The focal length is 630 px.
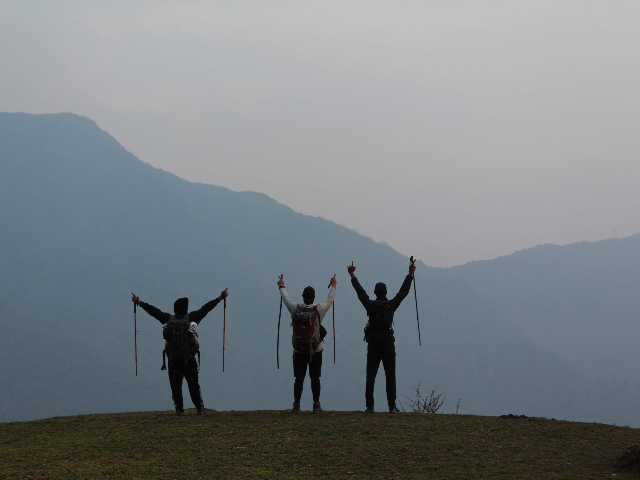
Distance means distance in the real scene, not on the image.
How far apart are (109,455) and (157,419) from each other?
9.76 ft

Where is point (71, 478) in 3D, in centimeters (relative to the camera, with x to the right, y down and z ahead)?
(-290, 279, 734)

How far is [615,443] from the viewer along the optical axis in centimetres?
905

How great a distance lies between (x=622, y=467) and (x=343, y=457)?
11.1 feet

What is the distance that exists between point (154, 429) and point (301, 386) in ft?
9.72

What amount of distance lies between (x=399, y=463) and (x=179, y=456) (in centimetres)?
292

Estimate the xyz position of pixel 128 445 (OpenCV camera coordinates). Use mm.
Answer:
(-2787, 2994, 9176)

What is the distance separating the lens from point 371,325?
1196 cm

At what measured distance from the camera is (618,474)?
752 cm

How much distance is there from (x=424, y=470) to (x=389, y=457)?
26.5 inches

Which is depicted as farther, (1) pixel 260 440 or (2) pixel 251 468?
(1) pixel 260 440

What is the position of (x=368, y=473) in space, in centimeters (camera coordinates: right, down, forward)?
(58, 281, 765)

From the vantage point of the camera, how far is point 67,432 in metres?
10.3

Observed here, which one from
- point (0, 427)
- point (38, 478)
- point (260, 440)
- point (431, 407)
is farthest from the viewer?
point (431, 407)

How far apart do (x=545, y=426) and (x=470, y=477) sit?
353 centimetres

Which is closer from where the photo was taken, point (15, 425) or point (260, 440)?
point (260, 440)

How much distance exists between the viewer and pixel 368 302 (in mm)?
11955

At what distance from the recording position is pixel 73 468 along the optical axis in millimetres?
7858

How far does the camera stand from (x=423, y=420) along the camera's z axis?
35.6 feet

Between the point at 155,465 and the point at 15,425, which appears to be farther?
the point at 15,425

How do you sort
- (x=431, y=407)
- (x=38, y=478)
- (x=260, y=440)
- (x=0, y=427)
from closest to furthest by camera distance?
(x=38, y=478), (x=260, y=440), (x=0, y=427), (x=431, y=407)

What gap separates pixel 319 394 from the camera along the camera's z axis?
34.6ft

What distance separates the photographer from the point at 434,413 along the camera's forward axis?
40.2ft
